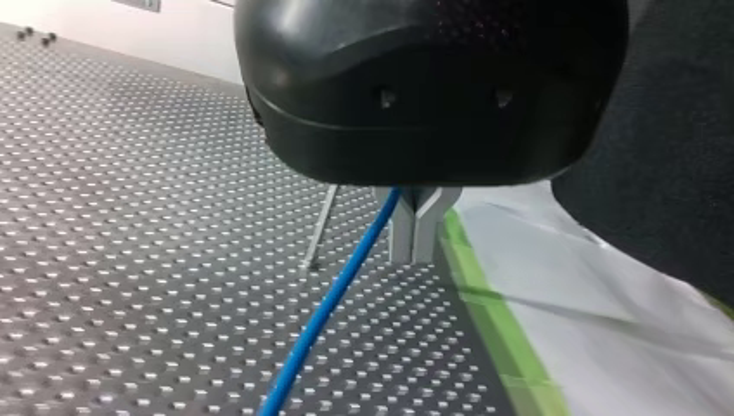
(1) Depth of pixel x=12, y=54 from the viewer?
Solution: Roughly 659 millimetres
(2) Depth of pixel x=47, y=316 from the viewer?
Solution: Roughly 335 millimetres
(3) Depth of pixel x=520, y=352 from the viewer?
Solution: Roughly 466 millimetres
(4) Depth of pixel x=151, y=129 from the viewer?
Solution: Roughly 605 millimetres
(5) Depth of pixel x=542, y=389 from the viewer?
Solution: Roughly 434 millimetres
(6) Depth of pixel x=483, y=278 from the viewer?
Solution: Roughly 560 millimetres
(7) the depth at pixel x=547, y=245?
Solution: Roughly 718 millimetres
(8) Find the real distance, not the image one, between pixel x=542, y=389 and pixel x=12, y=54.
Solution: Roughly 723 millimetres
